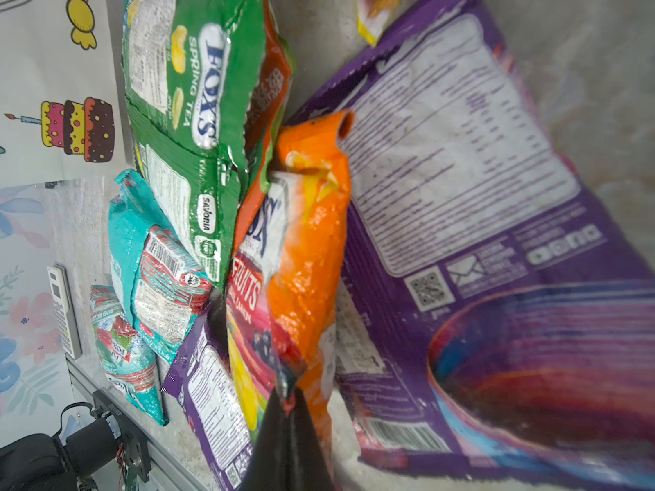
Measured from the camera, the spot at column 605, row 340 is 0.082 m away.
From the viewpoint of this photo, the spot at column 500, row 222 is 0.088 m away.
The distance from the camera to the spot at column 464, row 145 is 0.090 m.
